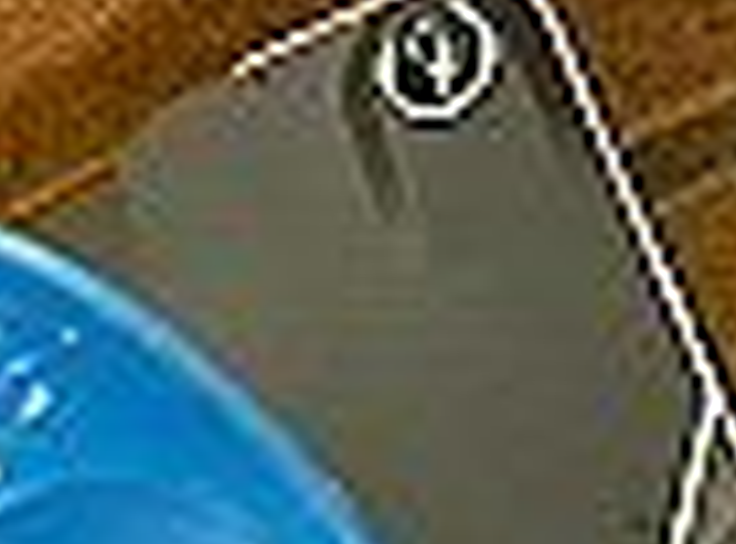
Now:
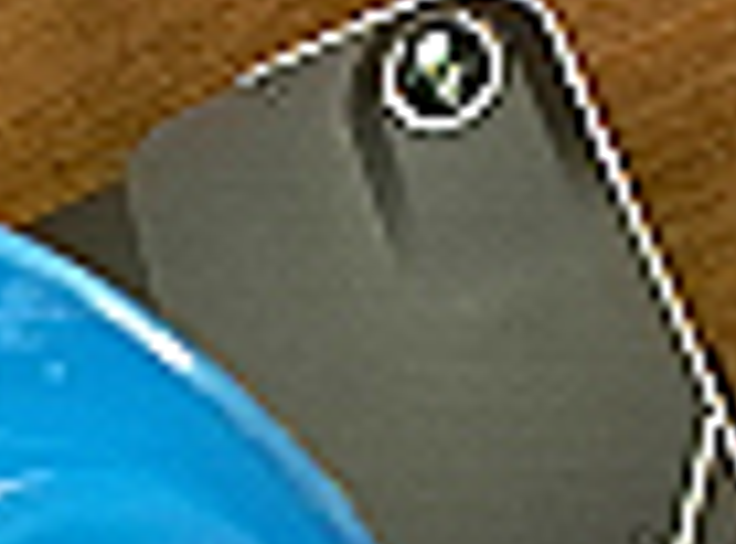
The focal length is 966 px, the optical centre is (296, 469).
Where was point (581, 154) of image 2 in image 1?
[580, 145]
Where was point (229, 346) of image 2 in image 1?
[225, 343]
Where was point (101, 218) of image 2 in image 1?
[99, 213]
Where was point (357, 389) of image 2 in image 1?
[355, 379]
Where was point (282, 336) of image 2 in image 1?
[280, 327]
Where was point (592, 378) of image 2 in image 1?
[587, 365]
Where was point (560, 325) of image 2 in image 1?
[554, 312]
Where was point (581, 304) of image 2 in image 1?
[575, 290]
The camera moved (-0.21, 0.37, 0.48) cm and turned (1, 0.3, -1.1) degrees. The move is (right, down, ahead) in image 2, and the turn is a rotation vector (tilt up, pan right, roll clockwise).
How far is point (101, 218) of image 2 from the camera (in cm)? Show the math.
Same point in image 1: (99, 213)
Lens distortion: small
Corrected for the turn = (99, 213) rotated by (-1, -0.3, 1.1) degrees = (99, 227)
Shift in y = 227 - 218 = 9 px, too small to triangulate
Depth by eye ≈ 59.0 cm
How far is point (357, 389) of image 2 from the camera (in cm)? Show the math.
Same point in image 1: (355, 379)
Lens distortion: small
Corrected for the turn = (355, 379) rotated by (-1, -0.3, 1.1) degrees = (351, 397)
Shift in y = 397 - 389 = 8 px, too small to triangulate
Depth by eye ≈ 44.7 cm
